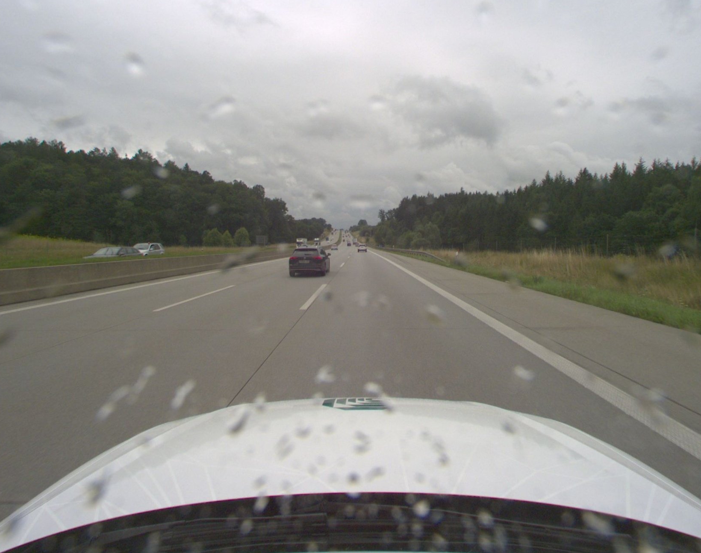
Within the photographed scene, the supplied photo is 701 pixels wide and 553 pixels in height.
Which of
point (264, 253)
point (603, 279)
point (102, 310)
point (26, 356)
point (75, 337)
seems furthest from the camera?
point (264, 253)

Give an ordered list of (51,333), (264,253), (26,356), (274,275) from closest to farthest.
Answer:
(26,356)
(51,333)
(274,275)
(264,253)

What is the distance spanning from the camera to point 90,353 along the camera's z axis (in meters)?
6.09

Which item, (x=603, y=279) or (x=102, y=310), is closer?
(x=102, y=310)

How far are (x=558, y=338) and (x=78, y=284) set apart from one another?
14.9m

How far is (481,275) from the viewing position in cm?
1908

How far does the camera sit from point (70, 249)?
185ft

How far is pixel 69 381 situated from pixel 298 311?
197 inches

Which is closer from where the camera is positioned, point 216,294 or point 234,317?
point 234,317

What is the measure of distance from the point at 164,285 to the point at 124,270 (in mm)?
2557

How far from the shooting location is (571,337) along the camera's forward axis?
6.67 m

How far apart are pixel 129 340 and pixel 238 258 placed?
27134 millimetres

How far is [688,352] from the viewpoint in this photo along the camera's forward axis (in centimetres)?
569

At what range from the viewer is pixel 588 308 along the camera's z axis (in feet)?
30.5

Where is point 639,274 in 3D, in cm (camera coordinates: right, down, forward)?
(1055, -11, 1519)

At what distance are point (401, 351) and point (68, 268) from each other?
13.1 metres

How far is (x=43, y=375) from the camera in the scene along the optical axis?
5.08 meters

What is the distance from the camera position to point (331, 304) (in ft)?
34.8

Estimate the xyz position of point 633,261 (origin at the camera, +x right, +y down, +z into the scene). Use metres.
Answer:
(11.67, -0.67, 17.11)

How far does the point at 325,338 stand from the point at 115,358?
9.79 ft

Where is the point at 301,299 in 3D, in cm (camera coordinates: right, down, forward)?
(-137, 60, 1161)

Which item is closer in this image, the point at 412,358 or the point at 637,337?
the point at 412,358

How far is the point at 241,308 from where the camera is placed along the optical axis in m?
10.2
